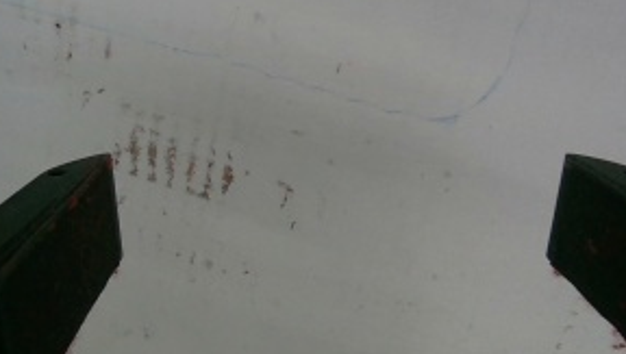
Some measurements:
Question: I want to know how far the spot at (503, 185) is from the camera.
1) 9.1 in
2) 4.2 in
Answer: 1) 9.1 in

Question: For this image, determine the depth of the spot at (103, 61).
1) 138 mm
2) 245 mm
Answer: 2) 245 mm

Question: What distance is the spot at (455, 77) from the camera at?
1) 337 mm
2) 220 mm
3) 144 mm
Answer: 2) 220 mm

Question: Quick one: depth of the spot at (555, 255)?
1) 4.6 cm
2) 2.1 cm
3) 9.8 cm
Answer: 3) 9.8 cm

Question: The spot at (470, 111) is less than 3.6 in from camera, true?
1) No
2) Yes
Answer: 1) No

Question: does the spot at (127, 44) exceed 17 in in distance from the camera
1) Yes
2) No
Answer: 2) No

